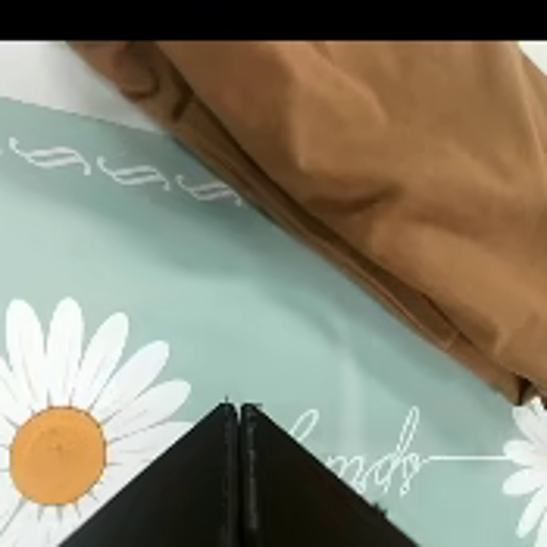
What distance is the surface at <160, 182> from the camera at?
About 12 inches from the camera.

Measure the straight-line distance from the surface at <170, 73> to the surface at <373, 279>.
approx 5 inches

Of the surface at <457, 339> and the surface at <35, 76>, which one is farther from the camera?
I think the surface at <457, 339>.

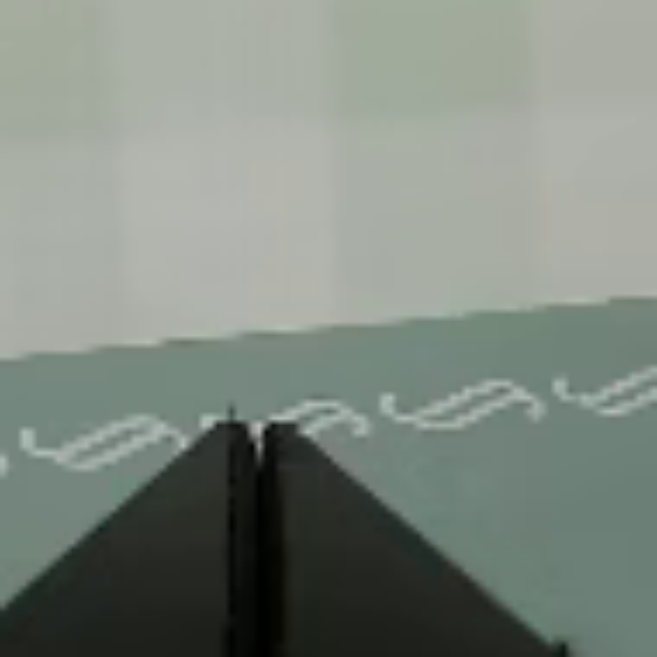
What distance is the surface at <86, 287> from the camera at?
About 12 inches from the camera.

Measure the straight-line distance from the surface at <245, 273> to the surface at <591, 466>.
approx 3 inches

